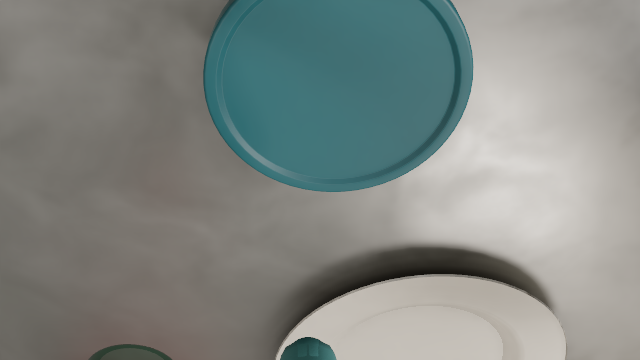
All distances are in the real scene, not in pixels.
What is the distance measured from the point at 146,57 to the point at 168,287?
0.519 ft

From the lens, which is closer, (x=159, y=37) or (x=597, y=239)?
(x=159, y=37)

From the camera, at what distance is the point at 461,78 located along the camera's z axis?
0.236 m

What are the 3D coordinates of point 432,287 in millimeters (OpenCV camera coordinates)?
(67, 64, 367)

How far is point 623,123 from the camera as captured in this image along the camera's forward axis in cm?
31.3

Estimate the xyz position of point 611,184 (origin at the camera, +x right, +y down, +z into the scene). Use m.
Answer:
(0.161, 0.002, 0.339)

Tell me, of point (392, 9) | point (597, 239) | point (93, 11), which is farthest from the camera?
point (597, 239)

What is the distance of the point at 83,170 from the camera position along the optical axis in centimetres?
32.0

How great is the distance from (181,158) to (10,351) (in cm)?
21.1

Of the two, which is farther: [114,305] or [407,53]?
[114,305]

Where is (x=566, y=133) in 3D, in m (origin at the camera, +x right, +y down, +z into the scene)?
(0.127, -0.024, 0.316)

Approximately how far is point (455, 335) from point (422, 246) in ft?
0.282

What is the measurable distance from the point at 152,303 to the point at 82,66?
0.552 ft

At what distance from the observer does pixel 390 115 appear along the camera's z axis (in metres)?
0.248

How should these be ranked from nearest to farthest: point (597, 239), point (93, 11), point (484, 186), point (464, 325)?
point (93, 11) < point (484, 186) < point (597, 239) < point (464, 325)

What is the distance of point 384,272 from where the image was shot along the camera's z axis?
1.240 ft

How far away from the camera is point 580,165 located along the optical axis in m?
0.330

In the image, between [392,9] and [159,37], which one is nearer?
[392,9]

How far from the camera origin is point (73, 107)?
0.296 metres

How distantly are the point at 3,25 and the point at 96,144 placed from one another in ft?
0.229

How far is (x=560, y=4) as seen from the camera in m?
0.272

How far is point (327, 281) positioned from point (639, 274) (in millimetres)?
197

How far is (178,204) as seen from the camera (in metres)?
0.337
